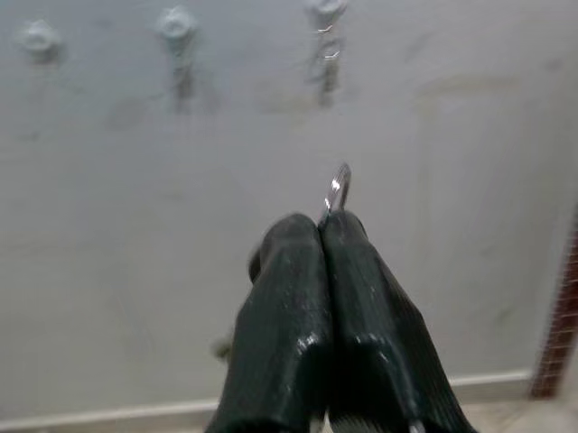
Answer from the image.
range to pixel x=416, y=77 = 23.1 inches
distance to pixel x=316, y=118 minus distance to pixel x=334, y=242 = 21.2 inches
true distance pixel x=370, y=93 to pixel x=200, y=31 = 11.2 inches
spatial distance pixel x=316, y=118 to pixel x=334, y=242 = 22.2 inches
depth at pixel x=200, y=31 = 22.1 inches
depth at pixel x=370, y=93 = 23.6 inches
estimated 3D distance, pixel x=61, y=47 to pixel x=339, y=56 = 17.2 inches
